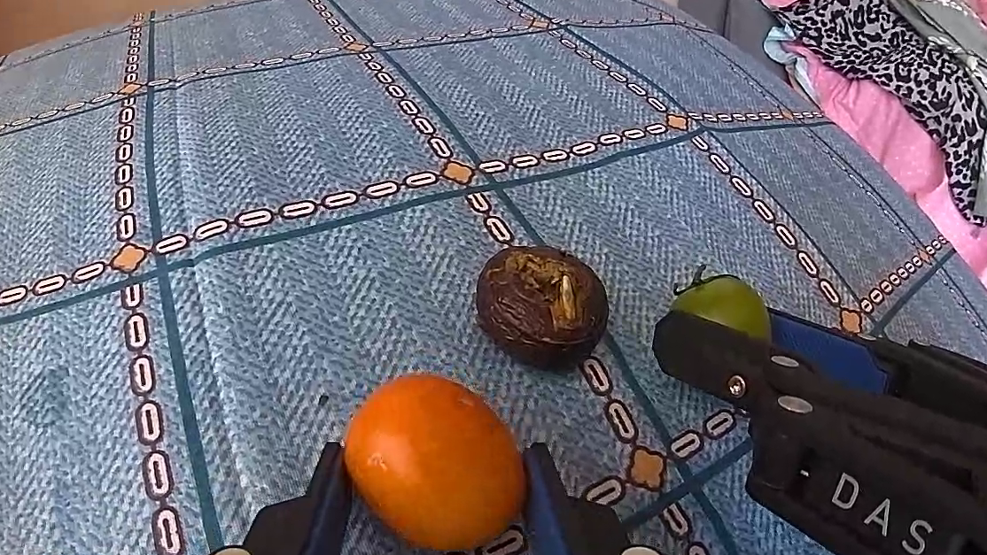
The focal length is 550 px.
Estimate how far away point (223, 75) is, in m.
0.248
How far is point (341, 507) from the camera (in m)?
0.106
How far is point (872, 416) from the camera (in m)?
0.073
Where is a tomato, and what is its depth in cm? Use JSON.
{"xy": [726, 301], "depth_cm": 14.1}
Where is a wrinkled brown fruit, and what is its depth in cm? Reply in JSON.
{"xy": [543, 305], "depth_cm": 14.7}
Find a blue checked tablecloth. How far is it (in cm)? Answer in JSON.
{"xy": [260, 292], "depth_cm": 16.6}
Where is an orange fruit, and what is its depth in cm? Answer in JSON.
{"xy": [435, 460], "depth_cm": 10.4}
